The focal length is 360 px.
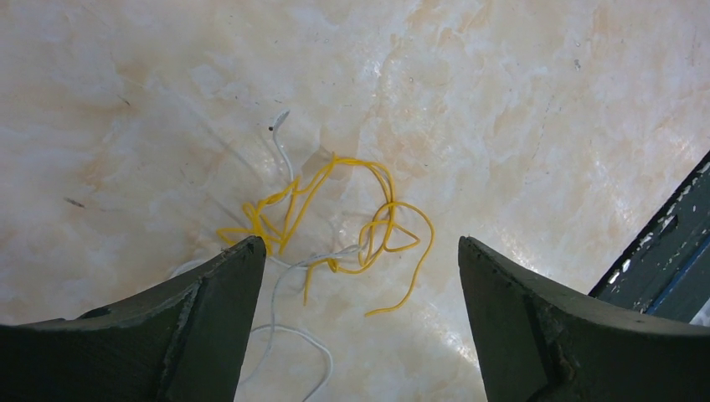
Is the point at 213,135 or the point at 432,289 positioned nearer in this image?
the point at 213,135

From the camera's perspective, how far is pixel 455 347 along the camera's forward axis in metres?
0.272

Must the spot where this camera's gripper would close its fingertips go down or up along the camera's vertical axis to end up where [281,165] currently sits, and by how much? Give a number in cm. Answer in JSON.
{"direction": "up", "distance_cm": 4.0}

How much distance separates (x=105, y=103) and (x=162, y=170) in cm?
4.1

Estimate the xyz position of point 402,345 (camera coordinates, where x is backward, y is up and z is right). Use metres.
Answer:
(-0.256, -0.102, 0.029)

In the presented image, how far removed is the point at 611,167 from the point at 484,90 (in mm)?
142

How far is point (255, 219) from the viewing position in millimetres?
209

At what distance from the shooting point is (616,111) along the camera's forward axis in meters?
0.289

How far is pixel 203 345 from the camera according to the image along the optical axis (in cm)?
9.3

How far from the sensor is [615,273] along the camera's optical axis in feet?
1.042

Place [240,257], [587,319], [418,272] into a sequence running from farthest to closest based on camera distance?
1. [418,272]
2. [240,257]
3. [587,319]

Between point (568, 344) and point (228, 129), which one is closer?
point (568, 344)

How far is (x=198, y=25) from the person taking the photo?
184mm

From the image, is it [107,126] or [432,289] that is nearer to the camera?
[107,126]

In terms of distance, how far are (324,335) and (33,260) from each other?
0.161 meters

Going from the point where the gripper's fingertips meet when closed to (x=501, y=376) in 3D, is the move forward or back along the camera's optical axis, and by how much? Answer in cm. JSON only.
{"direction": "back", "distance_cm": 4.5}

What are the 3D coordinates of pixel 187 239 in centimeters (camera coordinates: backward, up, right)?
(-19.8, -2.1, -9.5)

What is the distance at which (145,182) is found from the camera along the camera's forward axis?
18.7 cm

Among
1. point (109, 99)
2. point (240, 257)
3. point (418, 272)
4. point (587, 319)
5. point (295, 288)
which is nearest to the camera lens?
point (587, 319)

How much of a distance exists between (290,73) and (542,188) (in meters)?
0.203

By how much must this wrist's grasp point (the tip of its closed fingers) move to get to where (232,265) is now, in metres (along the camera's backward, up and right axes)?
(0.035, -0.001, -0.041)

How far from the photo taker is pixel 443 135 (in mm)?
240

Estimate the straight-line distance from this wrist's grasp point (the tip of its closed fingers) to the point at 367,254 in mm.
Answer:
88

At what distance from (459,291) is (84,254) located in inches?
9.15

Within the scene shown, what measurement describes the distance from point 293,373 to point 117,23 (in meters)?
0.218

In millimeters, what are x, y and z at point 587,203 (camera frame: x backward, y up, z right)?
(-294, -2, 186)

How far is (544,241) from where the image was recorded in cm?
28.5
